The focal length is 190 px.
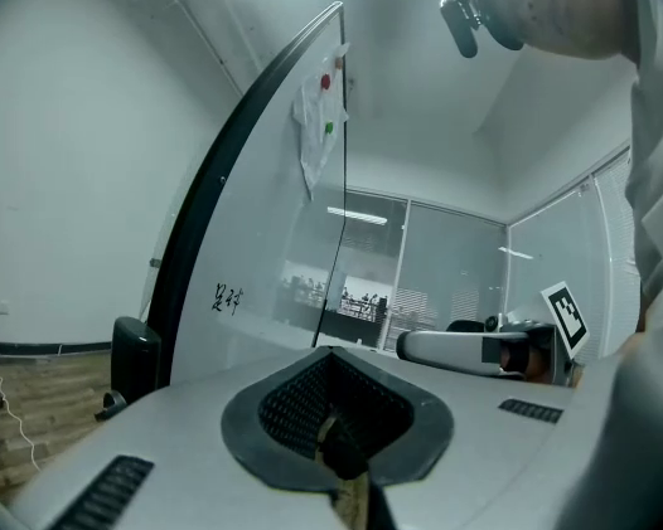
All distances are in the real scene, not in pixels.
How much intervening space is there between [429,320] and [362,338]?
0.70m

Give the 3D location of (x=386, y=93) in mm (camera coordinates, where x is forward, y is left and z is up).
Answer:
(1800, -699, 2119)

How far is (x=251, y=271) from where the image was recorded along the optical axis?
0.690ft

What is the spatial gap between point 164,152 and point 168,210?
1.881ft

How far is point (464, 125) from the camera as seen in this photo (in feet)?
6.11

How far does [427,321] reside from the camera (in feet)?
5.83

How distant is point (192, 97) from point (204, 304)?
2494 mm

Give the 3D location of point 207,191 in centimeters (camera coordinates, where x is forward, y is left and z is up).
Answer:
(11.4, 8.8, 5.1)

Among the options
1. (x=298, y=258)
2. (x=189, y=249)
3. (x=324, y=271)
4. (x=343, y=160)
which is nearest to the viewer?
(x=189, y=249)

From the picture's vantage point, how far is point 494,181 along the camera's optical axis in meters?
1.84

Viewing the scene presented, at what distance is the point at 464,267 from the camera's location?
1.80 metres

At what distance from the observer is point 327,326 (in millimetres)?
1869

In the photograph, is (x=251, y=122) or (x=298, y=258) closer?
(x=251, y=122)

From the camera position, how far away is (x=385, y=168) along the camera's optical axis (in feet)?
6.64

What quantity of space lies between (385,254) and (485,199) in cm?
145.1

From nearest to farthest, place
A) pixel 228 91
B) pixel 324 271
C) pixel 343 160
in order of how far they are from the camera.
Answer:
pixel 343 160
pixel 324 271
pixel 228 91

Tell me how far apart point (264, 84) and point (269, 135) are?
5.0 centimetres

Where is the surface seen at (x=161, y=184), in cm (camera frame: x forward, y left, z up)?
(134.8, 161.9, 75.0)

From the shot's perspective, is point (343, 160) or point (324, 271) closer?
point (343, 160)

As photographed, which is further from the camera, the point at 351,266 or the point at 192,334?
the point at 351,266

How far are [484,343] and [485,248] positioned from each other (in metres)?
2.33

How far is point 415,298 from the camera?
1820 mm

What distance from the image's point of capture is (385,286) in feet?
6.13
